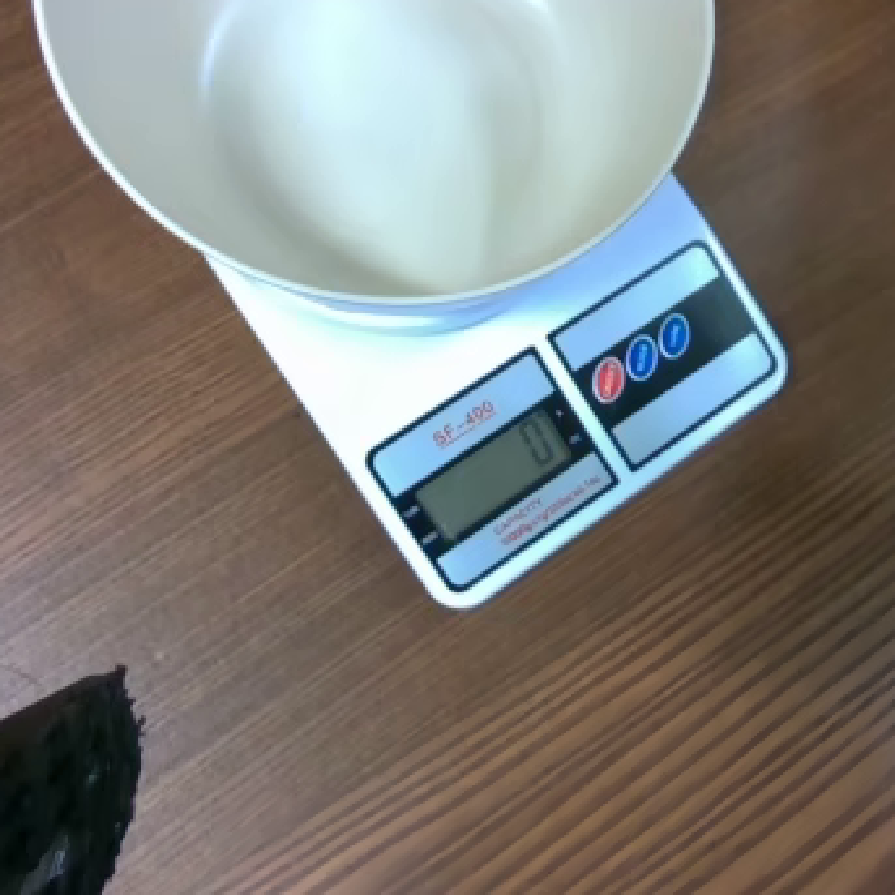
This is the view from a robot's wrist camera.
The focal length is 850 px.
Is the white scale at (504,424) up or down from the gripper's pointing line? down
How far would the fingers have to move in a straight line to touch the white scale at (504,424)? 190 millimeters
